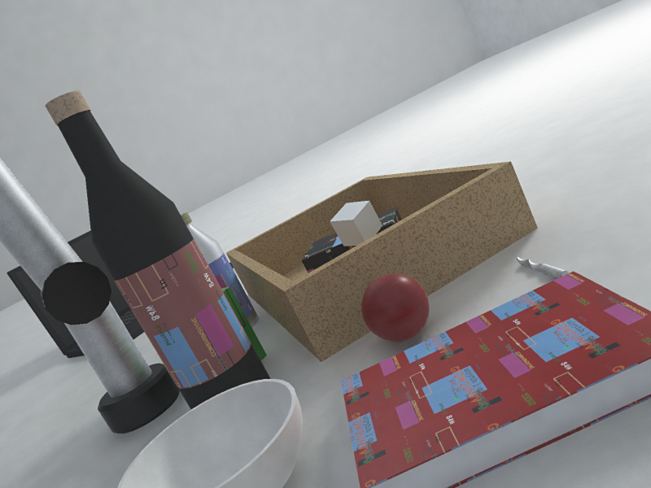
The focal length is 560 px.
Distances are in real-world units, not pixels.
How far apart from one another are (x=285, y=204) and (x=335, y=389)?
1.313 metres

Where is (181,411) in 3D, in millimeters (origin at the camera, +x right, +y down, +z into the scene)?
(-143, 166, 550)

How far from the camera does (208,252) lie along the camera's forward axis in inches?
26.60

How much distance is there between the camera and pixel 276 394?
15.57 inches

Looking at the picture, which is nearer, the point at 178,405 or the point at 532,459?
the point at 532,459

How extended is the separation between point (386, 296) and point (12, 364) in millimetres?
1162

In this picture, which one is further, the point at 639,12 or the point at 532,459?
the point at 639,12

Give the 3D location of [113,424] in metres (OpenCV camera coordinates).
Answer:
(-0.213, 0.181, 0.560)

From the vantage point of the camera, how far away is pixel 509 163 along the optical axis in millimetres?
551

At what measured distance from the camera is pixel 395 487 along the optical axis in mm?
285

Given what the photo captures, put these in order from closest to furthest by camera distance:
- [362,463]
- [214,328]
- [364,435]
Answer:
[362,463] → [364,435] → [214,328]

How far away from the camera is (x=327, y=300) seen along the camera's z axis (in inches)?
19.82

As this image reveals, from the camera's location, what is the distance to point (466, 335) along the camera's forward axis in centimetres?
38.2

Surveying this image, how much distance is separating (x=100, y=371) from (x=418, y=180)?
43.7 centimetres

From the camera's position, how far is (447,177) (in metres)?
0.650

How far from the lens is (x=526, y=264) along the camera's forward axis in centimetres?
48.8

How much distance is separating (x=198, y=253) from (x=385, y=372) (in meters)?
0.199
